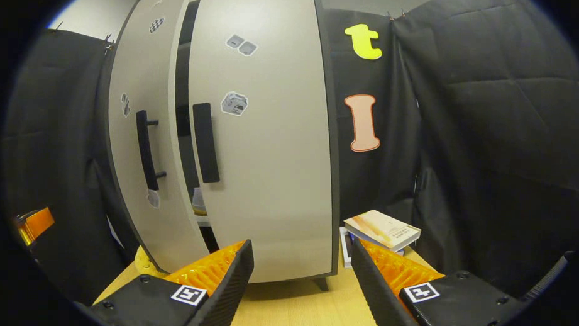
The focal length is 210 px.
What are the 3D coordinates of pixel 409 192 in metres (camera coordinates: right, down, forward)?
(0.582, 0.170, 0.840)

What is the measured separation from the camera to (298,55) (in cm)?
28.8

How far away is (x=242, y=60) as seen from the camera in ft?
0.872

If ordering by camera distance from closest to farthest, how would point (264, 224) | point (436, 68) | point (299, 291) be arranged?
point (264, 224), point (299, 291), point (436, 68)

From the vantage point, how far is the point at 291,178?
0.330 m

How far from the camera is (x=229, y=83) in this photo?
27.1 cm

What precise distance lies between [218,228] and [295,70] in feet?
1.078

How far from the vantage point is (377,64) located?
2.679 feet

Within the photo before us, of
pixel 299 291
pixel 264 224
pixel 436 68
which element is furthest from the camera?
pixel 436 68

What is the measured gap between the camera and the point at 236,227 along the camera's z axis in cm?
32.5

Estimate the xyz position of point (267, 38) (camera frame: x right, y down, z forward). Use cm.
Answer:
(-3.9, -23.0, 26.6)

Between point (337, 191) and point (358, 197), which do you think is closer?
point (337, 191)

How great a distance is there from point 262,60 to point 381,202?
89.4cm

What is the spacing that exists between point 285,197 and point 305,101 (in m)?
0.185

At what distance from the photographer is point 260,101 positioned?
0.289 metres

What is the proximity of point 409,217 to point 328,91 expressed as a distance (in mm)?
854

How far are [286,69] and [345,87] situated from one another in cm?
61.2

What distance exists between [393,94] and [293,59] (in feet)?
2.533

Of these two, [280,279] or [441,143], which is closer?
[280,279]

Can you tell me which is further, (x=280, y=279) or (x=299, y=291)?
(x=299, y=291)

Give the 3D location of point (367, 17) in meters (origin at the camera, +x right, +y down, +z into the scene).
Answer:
(0.431, -0.942, 0.788)

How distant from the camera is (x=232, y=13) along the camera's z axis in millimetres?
239

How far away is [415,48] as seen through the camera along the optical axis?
0.686 metres
